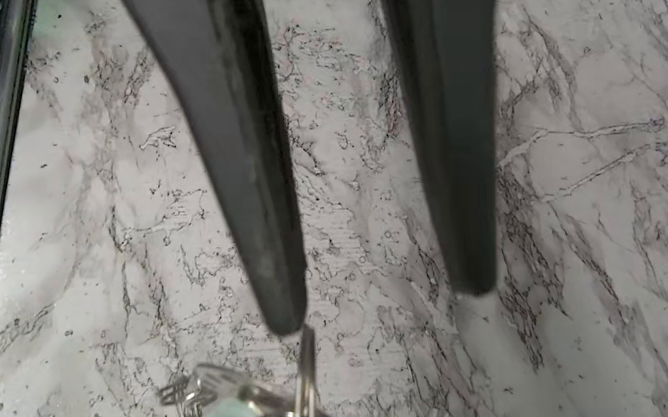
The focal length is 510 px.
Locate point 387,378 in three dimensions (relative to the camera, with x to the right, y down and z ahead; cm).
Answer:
(3.6, 11.0, 37.5)

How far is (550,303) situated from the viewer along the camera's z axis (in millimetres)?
435

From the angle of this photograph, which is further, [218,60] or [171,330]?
[171,330]

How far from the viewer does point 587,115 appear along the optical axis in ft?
1.730

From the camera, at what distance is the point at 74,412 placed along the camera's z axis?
1.027 ft

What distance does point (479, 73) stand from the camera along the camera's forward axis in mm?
65

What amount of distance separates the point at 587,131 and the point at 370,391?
33.4 cm

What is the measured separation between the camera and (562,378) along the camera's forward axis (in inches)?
16.26

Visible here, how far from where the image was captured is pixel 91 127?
14.88 inches

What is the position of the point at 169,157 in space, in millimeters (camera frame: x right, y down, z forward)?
(-129, -38, 387)

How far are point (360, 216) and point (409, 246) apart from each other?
0.045 metres

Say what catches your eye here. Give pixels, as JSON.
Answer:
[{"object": "keyring", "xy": [305, 376]}]

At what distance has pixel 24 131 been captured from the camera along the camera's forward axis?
36.3 cm

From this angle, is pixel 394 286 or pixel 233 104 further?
pixel 394 286

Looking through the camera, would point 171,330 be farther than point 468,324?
No

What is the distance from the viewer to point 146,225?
364mm

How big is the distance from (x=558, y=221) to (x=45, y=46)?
45.8 cm

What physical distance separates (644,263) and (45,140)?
0.510 m
